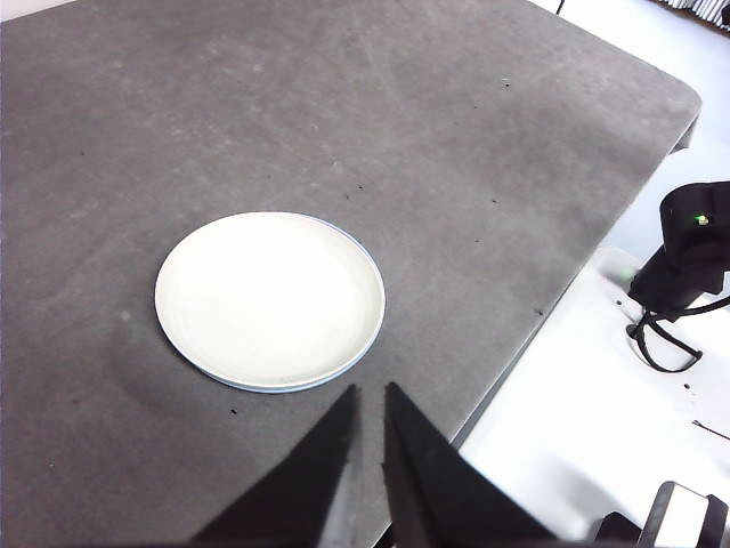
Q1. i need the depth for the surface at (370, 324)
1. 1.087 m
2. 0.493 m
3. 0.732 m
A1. 2

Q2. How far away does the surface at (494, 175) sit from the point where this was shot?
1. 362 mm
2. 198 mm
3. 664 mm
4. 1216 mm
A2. 3

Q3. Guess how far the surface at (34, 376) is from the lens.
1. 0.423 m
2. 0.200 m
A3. 1

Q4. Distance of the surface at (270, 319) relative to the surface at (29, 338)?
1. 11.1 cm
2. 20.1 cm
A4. 2

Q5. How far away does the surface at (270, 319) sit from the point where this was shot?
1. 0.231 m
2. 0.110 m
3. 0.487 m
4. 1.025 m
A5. 3

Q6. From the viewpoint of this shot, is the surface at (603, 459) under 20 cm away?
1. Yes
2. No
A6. 2

